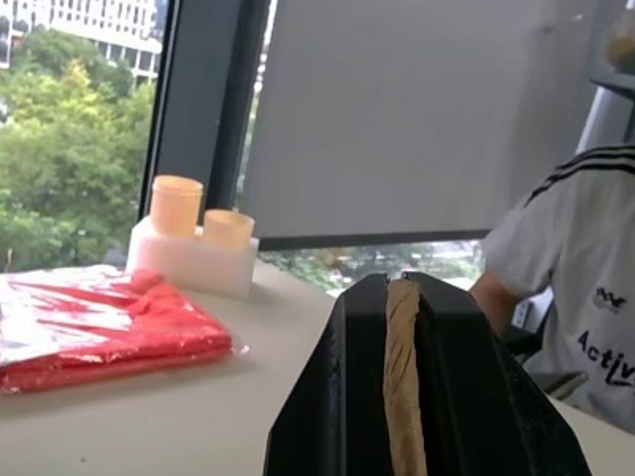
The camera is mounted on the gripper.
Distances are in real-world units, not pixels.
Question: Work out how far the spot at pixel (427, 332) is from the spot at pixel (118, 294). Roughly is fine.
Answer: about 0.58 m

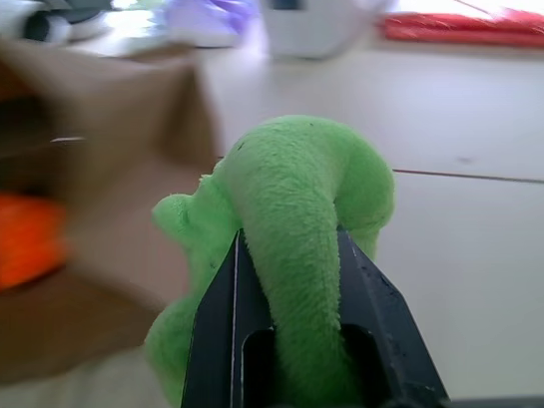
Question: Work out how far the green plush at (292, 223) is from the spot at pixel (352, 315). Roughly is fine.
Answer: about 0.02 m

